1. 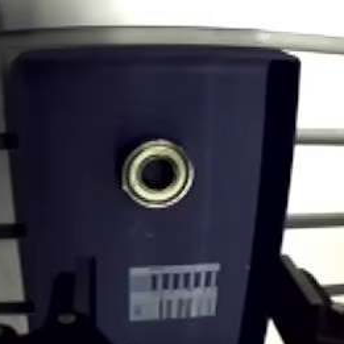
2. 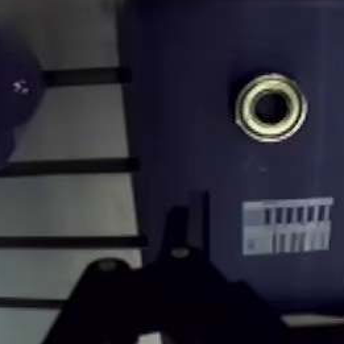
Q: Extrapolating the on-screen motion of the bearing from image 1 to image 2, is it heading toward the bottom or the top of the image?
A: the top
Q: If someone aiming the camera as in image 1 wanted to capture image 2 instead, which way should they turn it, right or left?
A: left
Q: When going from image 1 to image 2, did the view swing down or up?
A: down
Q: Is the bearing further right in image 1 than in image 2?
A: no
